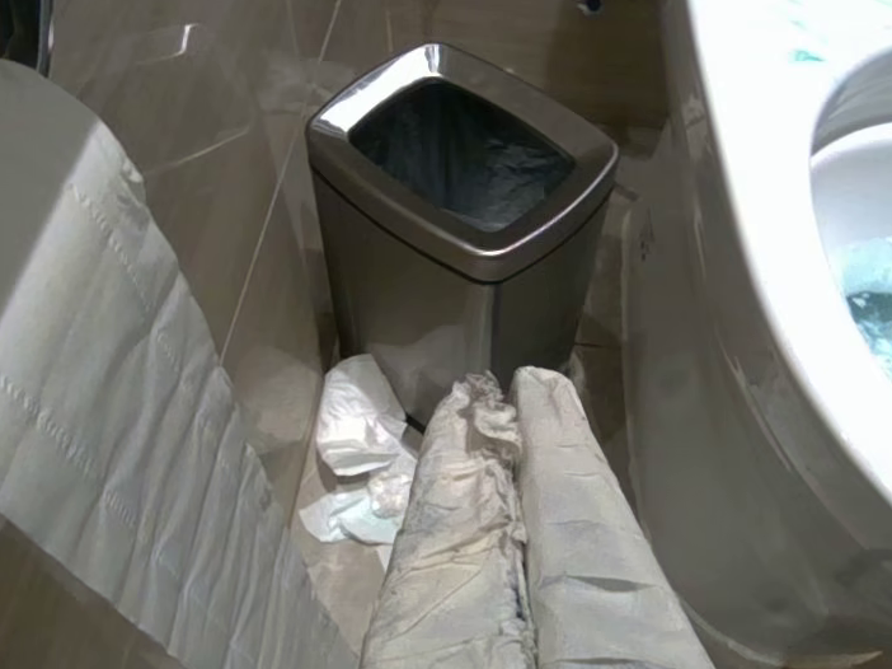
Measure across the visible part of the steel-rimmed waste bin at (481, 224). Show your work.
Actual size ≈ 24.8 cm
Opposite edges: (325, 251), (604, 203)
Size in the image = √((604 - 325)² + (251 - 203)²) = 283 px
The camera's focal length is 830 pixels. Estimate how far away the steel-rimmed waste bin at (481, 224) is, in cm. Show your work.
Distance = focal length × actual size / size in the image = 830 × 24.8 / 283 = 72.7 cm
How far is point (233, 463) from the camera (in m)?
0.32
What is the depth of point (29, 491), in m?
0.18
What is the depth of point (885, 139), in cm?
58.3
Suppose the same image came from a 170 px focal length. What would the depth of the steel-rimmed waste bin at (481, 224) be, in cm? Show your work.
Distance = focal length × actual size / size in the image = 170 × 24.8 / 283 = 14.9 cm
